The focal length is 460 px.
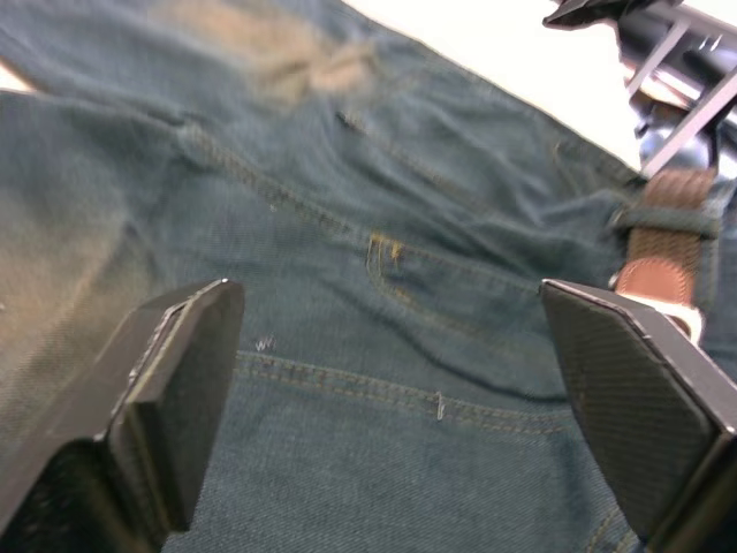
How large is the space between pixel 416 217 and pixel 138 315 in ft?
0.670

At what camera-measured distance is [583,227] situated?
0.292m

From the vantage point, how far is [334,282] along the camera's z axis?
226 millimetres

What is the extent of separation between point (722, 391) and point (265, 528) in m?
0.147

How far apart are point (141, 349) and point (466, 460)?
162mm

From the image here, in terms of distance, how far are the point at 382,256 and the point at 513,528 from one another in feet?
0.448

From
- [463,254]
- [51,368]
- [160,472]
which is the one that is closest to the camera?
[160,472]

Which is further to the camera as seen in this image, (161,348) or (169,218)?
(169,218)

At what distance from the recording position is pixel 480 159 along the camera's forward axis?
0.310 meters

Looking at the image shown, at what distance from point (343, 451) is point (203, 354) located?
0.405 ft

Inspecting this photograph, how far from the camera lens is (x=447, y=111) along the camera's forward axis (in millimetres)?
347

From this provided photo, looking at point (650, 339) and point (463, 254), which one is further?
point (463, 254)

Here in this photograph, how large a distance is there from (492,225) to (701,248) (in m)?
0.122

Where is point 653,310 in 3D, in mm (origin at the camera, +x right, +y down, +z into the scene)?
(50, 7, 76)

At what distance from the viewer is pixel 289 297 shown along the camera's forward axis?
218mm

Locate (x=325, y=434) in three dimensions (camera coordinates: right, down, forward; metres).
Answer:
(-0.015, 0.066, 0.183)

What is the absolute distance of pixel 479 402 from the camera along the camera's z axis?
208 millimetres

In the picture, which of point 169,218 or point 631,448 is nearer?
point 631,448

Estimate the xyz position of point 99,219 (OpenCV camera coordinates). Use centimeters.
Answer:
(-12.3, -2.5, 21.2)

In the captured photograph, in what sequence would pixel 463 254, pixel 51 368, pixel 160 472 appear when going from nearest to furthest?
pixel 160 472 < pixel 51 368 < pixel 463 254

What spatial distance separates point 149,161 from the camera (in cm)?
23.5

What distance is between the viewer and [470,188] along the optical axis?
0.292 meters

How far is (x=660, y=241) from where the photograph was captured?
0.880 ft
